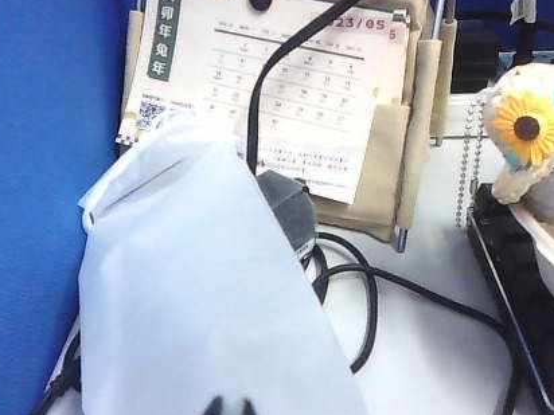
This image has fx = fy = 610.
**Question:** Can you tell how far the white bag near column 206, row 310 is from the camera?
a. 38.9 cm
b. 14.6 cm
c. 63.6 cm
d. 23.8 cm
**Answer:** d.

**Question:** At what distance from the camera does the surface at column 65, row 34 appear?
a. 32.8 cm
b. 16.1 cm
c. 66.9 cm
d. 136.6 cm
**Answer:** a.

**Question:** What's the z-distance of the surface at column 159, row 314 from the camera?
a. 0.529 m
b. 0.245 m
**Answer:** b.

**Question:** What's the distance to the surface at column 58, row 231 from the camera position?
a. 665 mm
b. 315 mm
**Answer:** b.

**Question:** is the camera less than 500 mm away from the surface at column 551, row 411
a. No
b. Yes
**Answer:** b.

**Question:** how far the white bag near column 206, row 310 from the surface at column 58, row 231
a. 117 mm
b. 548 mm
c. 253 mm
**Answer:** a.

